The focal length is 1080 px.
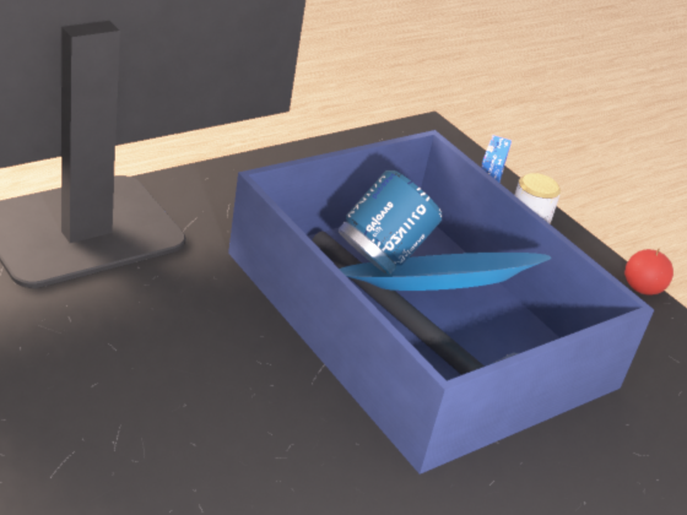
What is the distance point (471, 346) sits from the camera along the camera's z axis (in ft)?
4.159

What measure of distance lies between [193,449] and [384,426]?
202 millimetres

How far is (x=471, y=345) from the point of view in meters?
1.269

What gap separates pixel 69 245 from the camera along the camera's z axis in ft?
4.219

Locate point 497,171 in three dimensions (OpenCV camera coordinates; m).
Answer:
(0.209, -0.117, 1.459)

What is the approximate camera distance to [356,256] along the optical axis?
1373mm

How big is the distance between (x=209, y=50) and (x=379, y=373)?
1.463 feet

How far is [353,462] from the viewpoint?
43.10 inches

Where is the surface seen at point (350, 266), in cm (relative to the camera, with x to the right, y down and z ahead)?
(0.8, 1.1, 129.4)

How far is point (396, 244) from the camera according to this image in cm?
124.4

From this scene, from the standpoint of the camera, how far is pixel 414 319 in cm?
125.5

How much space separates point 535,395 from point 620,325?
121 mm

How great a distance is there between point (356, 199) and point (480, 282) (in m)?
0.294

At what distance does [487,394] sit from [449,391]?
64 mm

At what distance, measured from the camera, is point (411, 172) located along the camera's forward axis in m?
1.437

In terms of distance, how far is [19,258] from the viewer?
125.3cm

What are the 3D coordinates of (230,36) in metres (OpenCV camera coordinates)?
(-0.135, -0.263, 1.284)

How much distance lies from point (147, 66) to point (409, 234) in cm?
35.8
